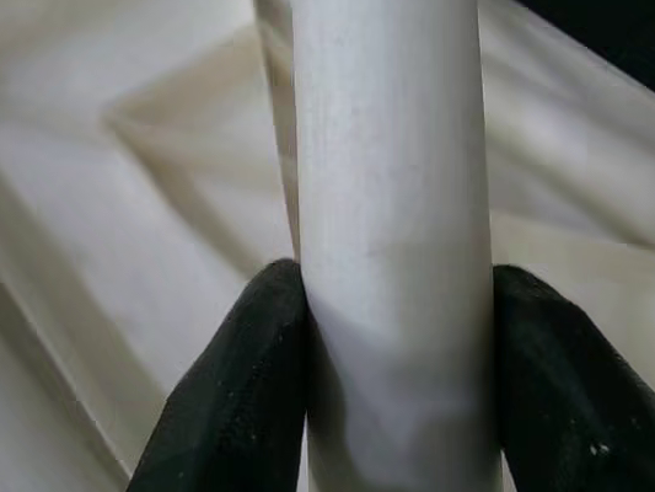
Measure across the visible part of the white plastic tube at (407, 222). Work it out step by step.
Actual size ≈ 3.0 cm
Edge pixels: (301, 226), (488, 219)
Apparent size = √((488 - 301)² + (226 - 219)²) = 187 px
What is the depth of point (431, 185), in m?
0.073
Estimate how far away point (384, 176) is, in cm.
7.3
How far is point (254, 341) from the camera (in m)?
0.066
